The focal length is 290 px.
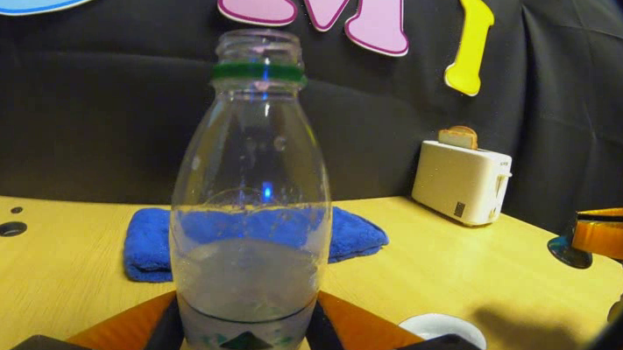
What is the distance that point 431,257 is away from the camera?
409 mm

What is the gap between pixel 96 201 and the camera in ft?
1.141

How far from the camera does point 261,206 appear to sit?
0.085 m

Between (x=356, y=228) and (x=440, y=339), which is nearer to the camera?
(x=440, y=339)

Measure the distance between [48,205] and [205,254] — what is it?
17.43 inches

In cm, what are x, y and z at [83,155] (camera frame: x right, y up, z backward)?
(-32.4, 3.1, -30.5)

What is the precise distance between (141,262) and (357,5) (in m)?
0.529

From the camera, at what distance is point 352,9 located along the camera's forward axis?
15.54 inches

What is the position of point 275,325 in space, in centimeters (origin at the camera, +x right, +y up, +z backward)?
(-1.0, -6.7, -9.5)

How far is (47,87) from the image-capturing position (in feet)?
0.762

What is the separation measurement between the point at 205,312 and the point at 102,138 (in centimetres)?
35.4

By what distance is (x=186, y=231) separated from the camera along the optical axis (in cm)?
8.6

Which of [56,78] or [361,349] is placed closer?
[361,349]

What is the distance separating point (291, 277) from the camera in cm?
9.3

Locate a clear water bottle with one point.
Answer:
(251, 229)

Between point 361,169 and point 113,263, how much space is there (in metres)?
0.462

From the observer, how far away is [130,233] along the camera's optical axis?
288 millimetres

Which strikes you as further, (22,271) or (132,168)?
(132,168)

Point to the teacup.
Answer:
(442, 326)
